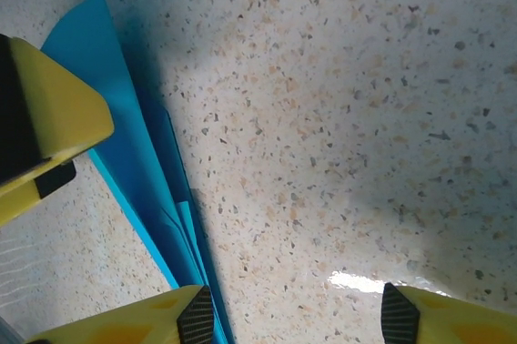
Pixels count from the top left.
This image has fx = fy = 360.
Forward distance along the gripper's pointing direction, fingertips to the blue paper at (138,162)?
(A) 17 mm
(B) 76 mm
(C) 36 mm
(B) 76 mm
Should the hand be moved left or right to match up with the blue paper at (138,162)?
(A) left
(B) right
(A) left
